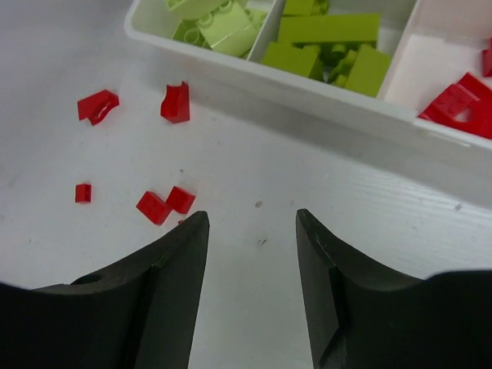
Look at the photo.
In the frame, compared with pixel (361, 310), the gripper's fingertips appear higher.
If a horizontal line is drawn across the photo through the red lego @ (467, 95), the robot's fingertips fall below it.
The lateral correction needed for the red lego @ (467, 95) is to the right.
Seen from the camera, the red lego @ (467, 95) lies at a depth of 0.193 m.
